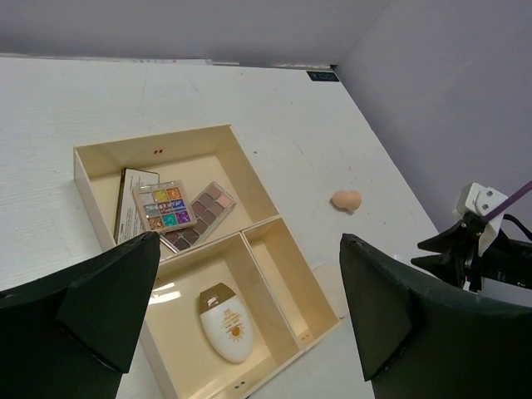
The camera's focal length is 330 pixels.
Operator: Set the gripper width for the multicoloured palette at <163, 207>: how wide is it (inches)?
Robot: approx. 2.7 in
